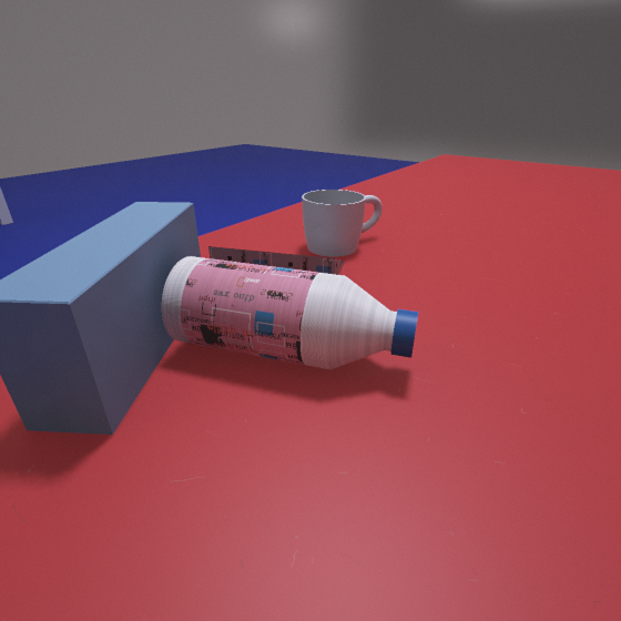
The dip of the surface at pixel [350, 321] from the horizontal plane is 59°.
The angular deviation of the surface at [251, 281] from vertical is 66°.
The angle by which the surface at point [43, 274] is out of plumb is 90°.
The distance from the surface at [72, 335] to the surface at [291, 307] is 116 mm.
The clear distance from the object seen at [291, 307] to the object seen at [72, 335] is 5 mm.
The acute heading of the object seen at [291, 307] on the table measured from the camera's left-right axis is 17°.
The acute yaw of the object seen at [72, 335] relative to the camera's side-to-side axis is 87°.
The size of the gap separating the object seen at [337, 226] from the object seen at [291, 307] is 156 mm.
